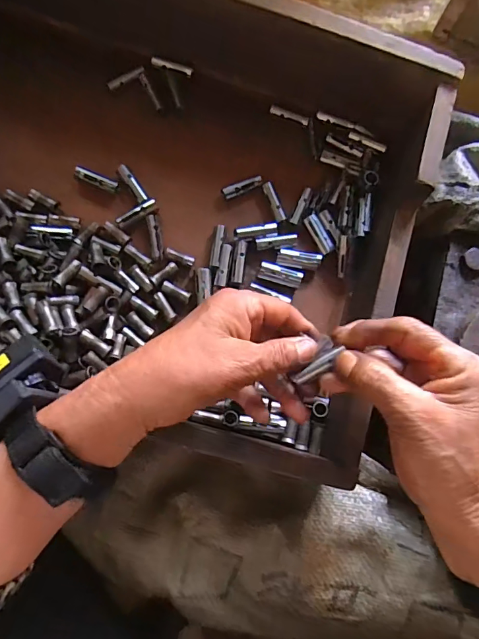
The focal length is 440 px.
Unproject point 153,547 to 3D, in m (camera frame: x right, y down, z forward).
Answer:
(-0.067, 0.179, 0.342)

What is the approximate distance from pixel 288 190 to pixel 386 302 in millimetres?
134

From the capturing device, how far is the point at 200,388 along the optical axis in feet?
0.779

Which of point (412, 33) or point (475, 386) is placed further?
point (412, 33)

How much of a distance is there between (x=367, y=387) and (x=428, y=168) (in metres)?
0.184

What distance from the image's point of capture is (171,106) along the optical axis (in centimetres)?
38.7

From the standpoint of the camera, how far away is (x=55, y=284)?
0.331m

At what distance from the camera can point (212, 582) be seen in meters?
0.347

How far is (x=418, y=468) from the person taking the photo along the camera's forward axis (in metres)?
0.237

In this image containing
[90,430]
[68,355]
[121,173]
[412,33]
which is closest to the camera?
[90,430]

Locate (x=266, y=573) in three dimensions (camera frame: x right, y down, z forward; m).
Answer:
(0.021, 0.200, 0.344)

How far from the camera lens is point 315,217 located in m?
0.387

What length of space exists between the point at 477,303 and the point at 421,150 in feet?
0.433

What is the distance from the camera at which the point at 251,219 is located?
38.6cm

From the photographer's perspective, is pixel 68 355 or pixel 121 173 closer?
pixel 68 355

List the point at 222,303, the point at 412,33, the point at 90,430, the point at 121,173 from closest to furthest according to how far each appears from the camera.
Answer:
the point at 90,430 < the point at 222,303 < the point at 121,173 < the point at 412,33

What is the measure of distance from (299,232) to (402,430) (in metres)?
0.204

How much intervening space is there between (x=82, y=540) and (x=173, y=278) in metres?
0.224

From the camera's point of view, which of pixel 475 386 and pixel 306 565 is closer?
pixel 475 386

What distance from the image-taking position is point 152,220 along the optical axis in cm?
37.1

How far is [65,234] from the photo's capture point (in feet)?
1.177

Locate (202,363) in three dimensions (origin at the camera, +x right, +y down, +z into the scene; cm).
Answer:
(-2.0, 2.4, 24.0)

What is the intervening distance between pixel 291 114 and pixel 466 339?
248mm
